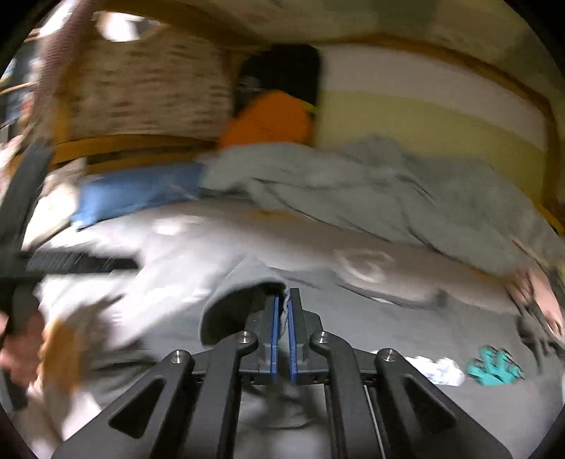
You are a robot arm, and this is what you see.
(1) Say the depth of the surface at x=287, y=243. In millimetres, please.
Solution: About 419 mm
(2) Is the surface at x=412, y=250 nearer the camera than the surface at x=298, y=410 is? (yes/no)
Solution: No
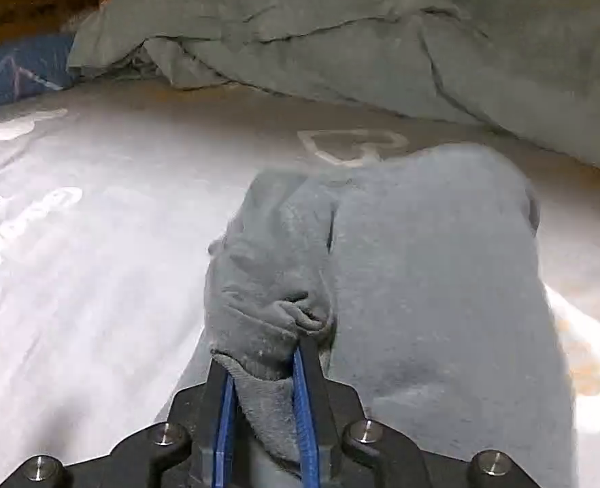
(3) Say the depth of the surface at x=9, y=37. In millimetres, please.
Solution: About 777 mm
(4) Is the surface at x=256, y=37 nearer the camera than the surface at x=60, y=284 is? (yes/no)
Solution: No
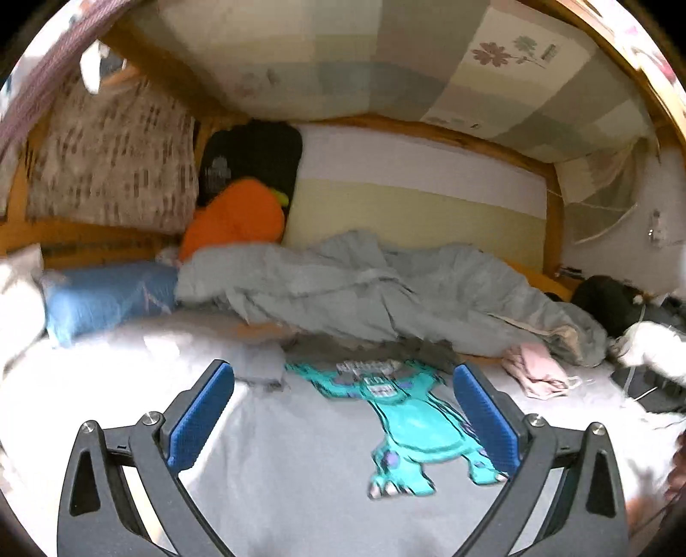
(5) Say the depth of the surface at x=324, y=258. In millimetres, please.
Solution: About 1022 mm
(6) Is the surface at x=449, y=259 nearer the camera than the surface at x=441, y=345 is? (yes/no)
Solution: No
